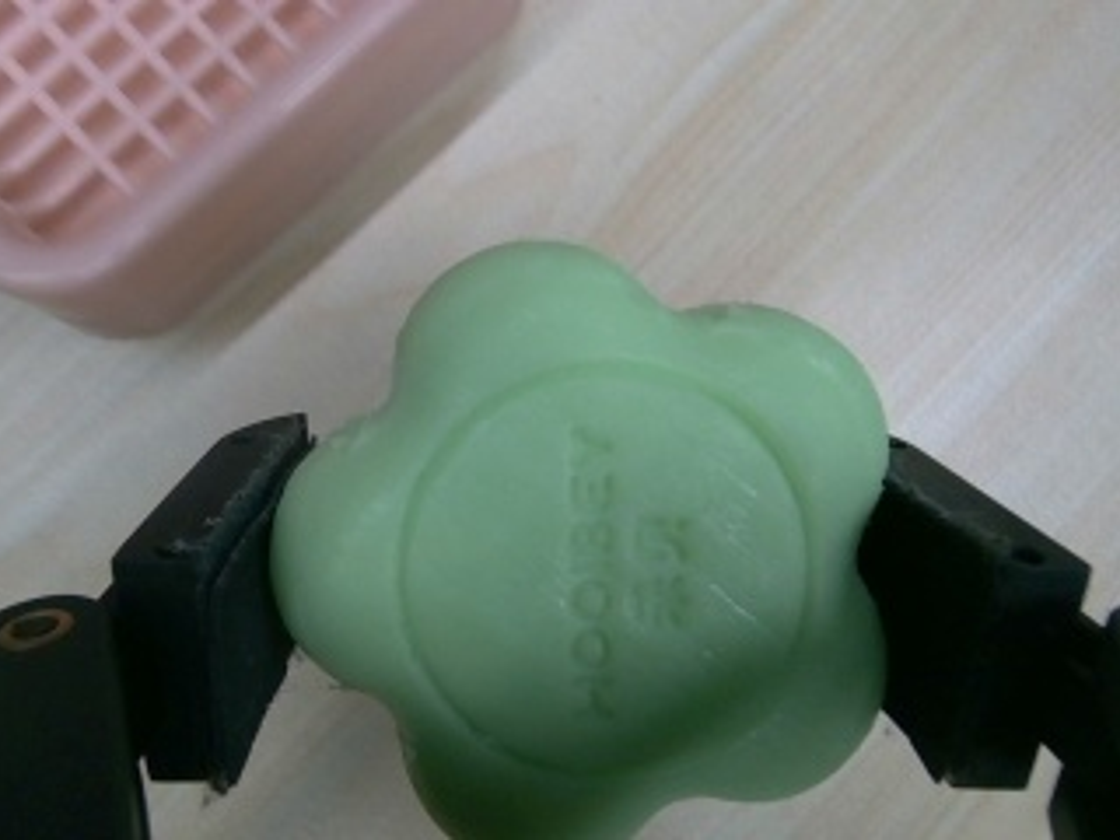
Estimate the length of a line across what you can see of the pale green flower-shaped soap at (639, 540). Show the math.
Real span: about 5.7 cm
Endpoints: (274, 540), (855, 540)
Span in the image = 855 - 274 = 581 px
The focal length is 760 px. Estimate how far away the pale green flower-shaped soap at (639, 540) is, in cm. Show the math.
Depth = focal length * real span / span in the image = 760 * 5.7 / 581 = 7.5 cm
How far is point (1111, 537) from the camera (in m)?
0.159
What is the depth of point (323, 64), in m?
0.121
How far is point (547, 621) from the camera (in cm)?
7.0
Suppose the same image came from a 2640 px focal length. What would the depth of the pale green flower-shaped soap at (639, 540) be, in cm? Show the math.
Depth = focal length * real span / span in the image = 2640 * 5.7 / 581 = 25.9 cm
